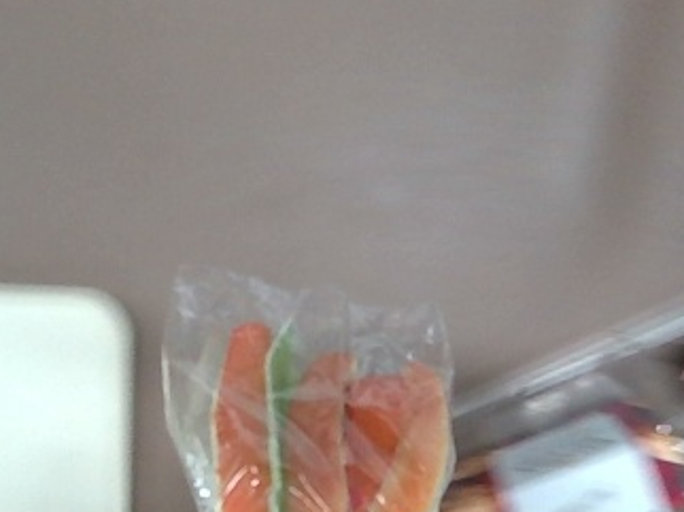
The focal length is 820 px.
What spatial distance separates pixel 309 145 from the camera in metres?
0.54

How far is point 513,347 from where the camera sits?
0.53 metres

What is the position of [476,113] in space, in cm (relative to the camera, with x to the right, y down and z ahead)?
(8.6, -9.0, 52.9)

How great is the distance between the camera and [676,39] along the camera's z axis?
1.691 feet

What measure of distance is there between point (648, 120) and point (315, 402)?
440 millimetres

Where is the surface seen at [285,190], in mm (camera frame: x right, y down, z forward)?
(-36, -42, 542)

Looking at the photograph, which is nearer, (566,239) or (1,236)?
(566,239)

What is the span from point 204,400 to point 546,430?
0.41 m

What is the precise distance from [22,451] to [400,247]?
294 millimetres

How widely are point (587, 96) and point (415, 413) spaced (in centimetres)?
42.5

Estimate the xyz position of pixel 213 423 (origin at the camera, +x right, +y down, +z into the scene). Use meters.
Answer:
(-0.022, 0.029, 0.140)

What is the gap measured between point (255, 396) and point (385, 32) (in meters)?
0.43

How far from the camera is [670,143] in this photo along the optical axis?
0.52m

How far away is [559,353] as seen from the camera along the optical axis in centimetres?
52.1

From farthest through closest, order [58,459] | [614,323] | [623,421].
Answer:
1. [58,459]
2. [614,323]
3. [623,421]

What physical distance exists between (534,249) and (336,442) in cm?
41.0

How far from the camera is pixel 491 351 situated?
52.6cm

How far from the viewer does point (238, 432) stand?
0.14m

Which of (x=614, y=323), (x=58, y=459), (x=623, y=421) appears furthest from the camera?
(x=58, y=459)

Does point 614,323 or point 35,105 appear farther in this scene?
point 35,105

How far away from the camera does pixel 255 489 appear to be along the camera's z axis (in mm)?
130

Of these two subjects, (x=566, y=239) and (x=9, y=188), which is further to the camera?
(x=9, y=188)

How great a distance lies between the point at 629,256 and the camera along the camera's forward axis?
51.7cm
